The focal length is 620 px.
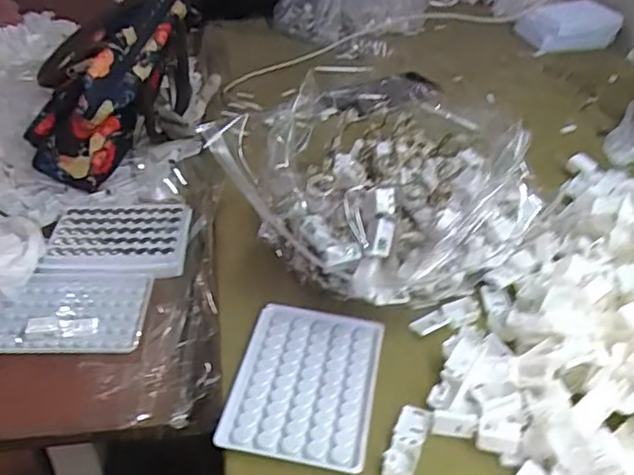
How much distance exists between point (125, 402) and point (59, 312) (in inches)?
4.50

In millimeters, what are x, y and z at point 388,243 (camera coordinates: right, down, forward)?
(50, 4, 434)

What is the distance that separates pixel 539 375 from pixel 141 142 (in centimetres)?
50.6

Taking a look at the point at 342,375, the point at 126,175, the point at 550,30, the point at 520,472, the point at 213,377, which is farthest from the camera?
the point at 550,30

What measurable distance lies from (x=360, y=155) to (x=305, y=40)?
0.46 metres

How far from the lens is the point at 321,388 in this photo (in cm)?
42.5

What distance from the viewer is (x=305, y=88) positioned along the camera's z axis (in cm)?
49.9

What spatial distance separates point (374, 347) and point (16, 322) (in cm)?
30.1

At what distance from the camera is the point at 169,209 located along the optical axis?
0.62 m

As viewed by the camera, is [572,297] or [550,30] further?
[550,30]

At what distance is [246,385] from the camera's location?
0.42 m

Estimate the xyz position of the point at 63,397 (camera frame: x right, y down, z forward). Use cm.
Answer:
(-19.0, 12.0, 46.4)

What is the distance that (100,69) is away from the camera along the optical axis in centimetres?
57.8

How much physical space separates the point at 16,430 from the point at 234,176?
0.24 meters

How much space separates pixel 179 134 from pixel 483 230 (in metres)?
0.39

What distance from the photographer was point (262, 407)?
0.41m

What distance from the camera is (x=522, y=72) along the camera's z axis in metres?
0.86

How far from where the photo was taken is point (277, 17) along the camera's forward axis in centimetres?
94.5

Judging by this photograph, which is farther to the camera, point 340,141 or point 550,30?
point 550,30

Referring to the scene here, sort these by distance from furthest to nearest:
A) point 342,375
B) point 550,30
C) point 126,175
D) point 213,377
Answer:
point 550,30
point 126,175
point 213,377
point 342,375

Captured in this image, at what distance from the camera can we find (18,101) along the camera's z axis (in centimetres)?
64.8

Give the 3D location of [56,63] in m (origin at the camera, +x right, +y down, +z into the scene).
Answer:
(-0.267, -0.178, 0.631)

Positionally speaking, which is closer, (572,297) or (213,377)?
(572,297)
